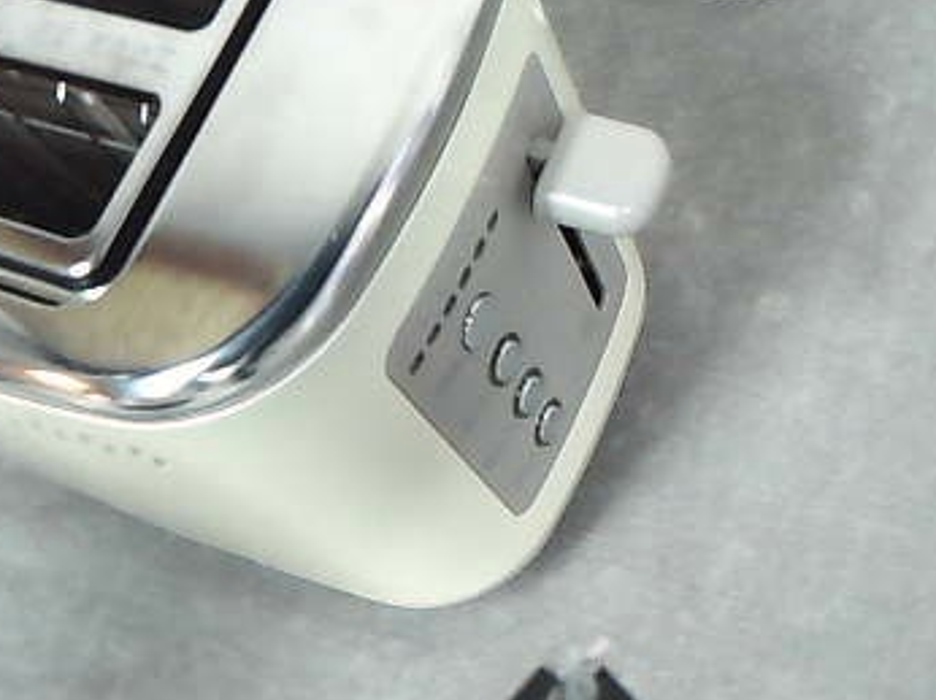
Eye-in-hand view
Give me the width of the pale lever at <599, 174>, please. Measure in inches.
1.2 in
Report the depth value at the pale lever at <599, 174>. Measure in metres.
0.284 m
